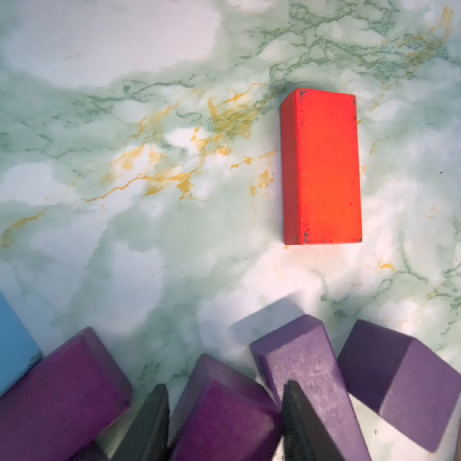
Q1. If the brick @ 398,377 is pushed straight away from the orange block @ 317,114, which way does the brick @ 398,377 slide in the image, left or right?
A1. right

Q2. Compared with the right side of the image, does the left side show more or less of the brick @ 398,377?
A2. less

